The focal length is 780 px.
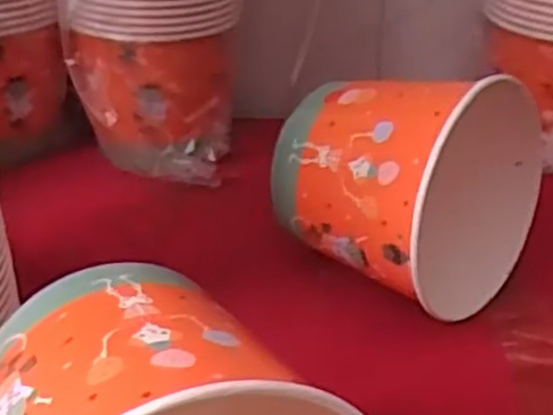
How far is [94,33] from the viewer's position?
2.213ft

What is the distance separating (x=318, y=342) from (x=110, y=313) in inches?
9.19

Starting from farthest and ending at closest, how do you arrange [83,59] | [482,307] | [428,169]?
[83,59], [482,307], [428,169]

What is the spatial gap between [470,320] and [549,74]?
0.883ft

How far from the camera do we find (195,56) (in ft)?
2.319

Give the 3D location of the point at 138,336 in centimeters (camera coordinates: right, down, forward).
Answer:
(-5.3, 5.0, 30.1)

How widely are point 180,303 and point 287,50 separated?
52.7 centimetres

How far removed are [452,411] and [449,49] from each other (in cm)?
50.7

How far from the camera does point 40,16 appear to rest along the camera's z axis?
2.237 ft

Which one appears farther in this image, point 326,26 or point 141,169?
point 326,26

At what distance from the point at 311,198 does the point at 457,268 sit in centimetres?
10.9

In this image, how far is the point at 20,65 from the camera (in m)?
0.704

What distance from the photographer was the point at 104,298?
0.338m

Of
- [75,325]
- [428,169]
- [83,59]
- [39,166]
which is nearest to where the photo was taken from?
[75,325]

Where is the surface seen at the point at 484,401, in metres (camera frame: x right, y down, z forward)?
(0.125, 0.117, 0.476)

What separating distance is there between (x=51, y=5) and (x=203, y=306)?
1.443ft

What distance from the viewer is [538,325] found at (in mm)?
542

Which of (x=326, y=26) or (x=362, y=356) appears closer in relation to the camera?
(x=362, y=356)

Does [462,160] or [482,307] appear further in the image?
[482,307]

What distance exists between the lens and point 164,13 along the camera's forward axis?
0.668 meters

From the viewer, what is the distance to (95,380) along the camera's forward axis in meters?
0.280

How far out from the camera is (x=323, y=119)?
551 millimetres

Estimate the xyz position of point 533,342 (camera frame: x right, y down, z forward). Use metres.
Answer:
(0.171, 0.091, 0.528)
